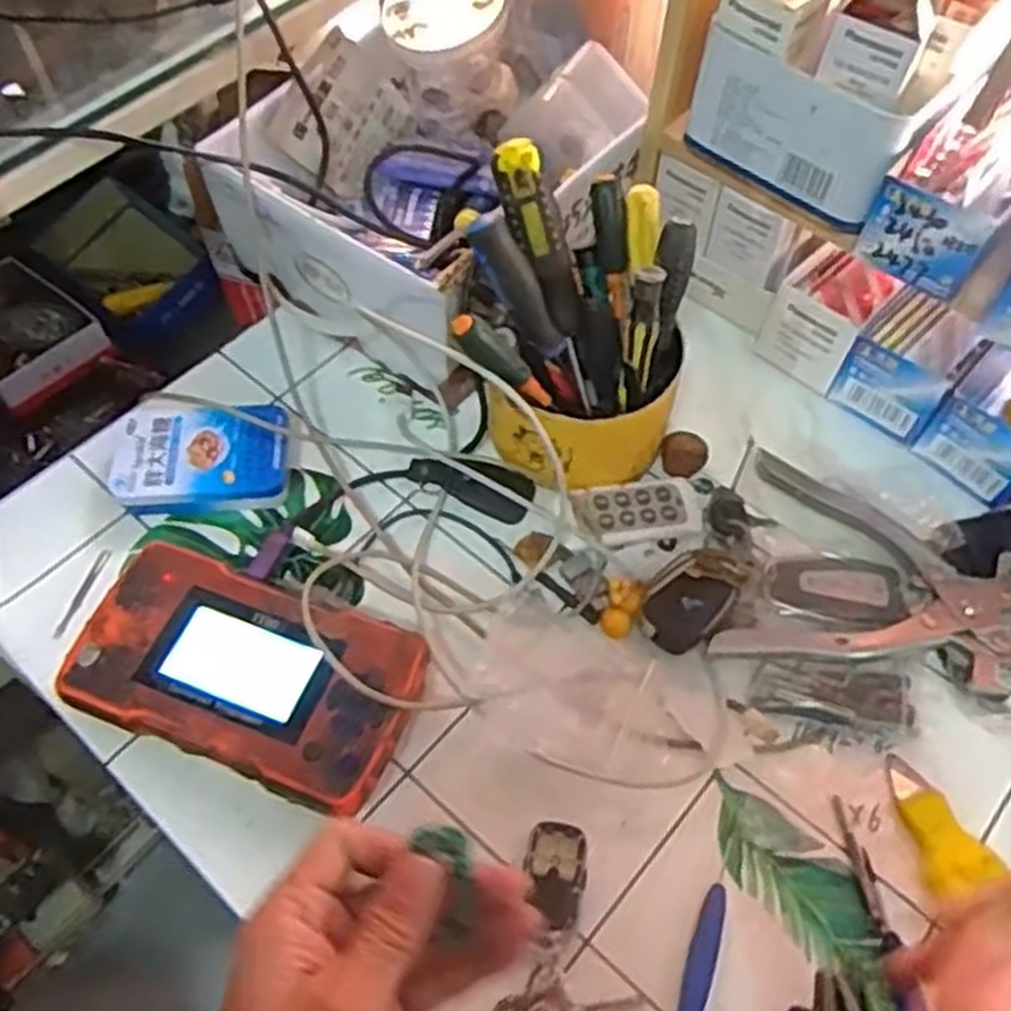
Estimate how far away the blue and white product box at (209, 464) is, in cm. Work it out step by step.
Edge pixels: (109, 462), (290, 460)
True span ~ 11.3 cm
Span in pixels = sqrt((290 - 109)**2 + (462 - 460)**2) = 181 px
Focal length ~ 900 px
Depth = focal length * true span / span in pixels = 900 * 11.3 / 181 = 56.2 cm
